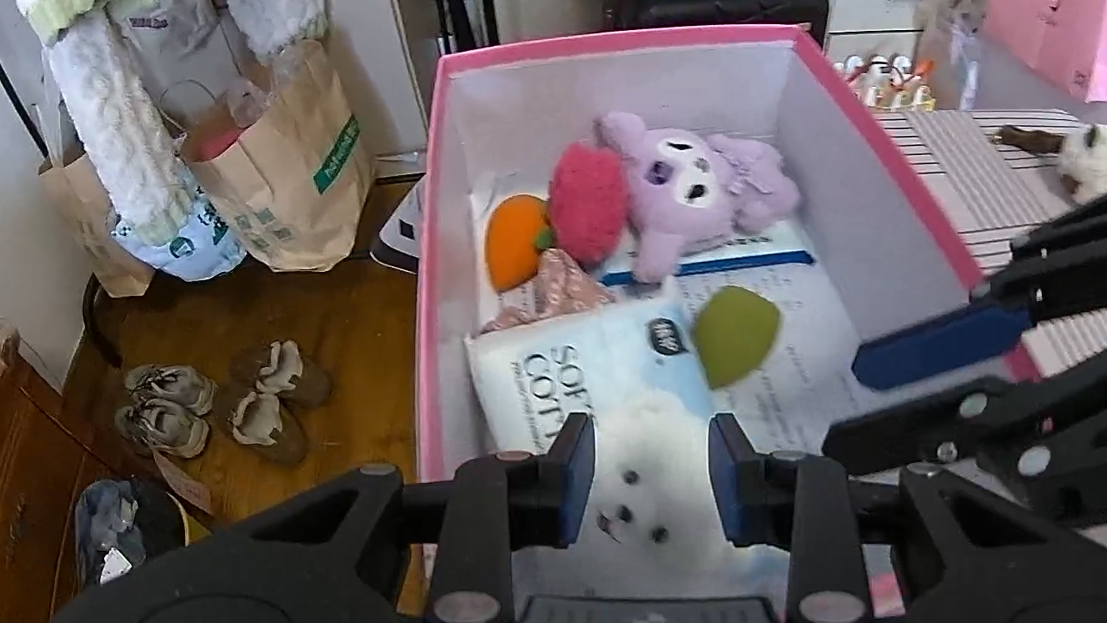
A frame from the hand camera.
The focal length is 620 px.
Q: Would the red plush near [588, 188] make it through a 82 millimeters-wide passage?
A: Yes
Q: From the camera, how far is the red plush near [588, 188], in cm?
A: 30.8 centimeters
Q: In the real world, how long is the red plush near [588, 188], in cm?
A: 6.3 centimeters
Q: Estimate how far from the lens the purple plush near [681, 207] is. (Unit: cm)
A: 31.9 centimeters
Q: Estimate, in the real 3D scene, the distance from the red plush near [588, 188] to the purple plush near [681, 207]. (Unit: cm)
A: 4.9 centimeters
